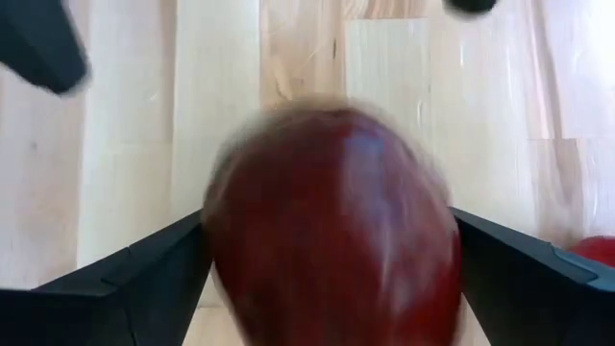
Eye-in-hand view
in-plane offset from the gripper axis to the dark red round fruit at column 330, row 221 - Left 0.2in / up 0.9in
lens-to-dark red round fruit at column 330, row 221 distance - 2.7in
